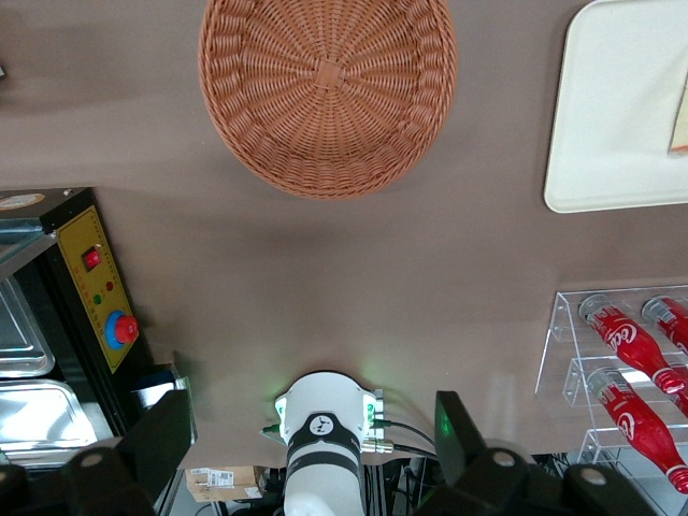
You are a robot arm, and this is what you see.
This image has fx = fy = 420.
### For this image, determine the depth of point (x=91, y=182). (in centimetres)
roughly 58.5 cm

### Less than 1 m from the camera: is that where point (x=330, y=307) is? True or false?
true

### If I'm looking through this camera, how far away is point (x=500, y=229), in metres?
roughly 0.627 m

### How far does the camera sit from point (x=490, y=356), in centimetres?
roughly 74.7 cm

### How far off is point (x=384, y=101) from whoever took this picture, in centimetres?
roughly 52.3 cm

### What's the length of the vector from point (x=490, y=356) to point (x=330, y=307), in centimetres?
roughly 30.5 cm

